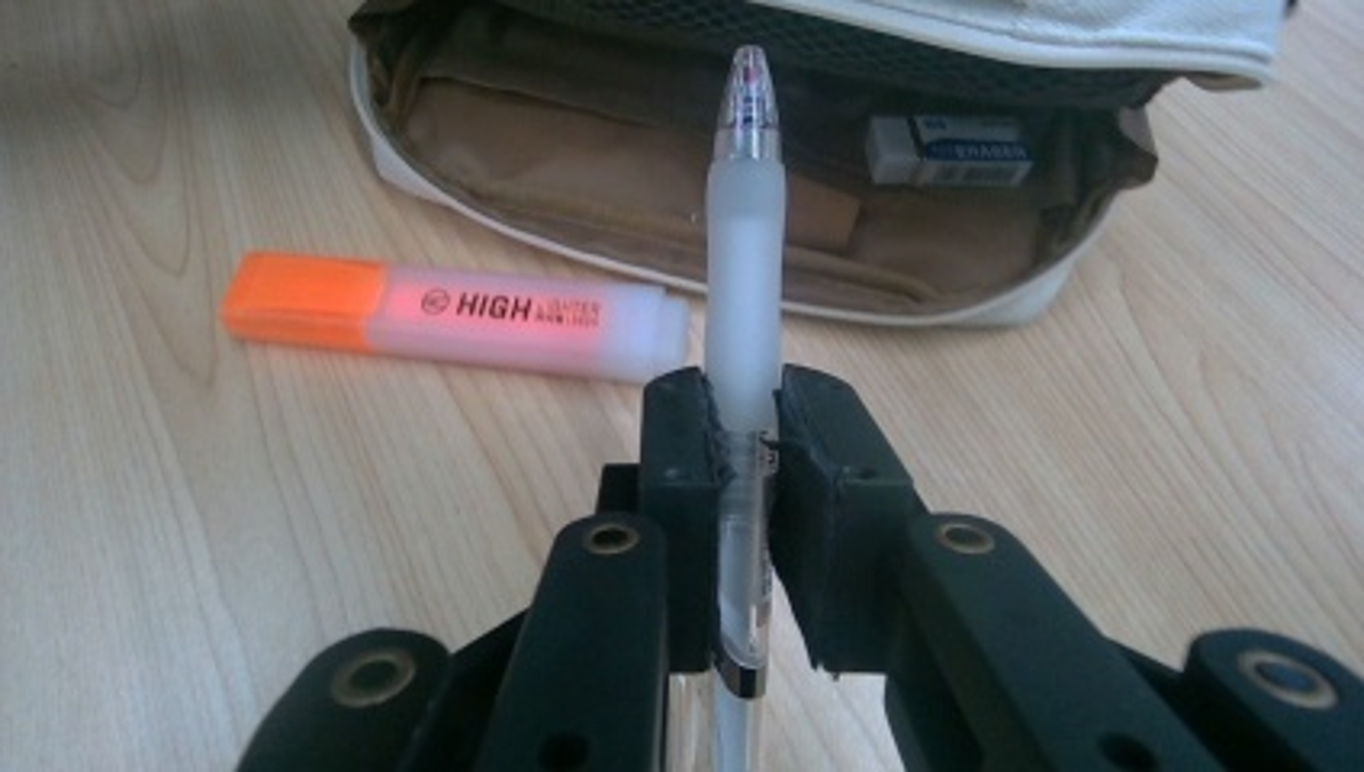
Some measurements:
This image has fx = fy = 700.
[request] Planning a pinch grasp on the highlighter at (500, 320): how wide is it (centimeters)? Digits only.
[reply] 2.3
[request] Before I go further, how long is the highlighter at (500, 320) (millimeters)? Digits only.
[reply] 119
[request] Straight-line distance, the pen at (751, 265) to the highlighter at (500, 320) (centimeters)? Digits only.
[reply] 9.7
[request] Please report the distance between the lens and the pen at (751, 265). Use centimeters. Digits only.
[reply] 9.6
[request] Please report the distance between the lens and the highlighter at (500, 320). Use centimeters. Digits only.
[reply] 17.5
